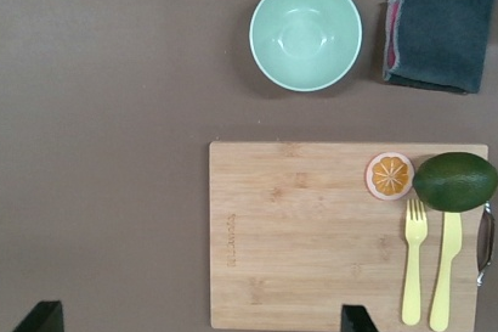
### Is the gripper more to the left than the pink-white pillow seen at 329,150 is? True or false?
not in the image

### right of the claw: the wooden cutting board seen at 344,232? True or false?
true

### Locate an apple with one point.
not in view

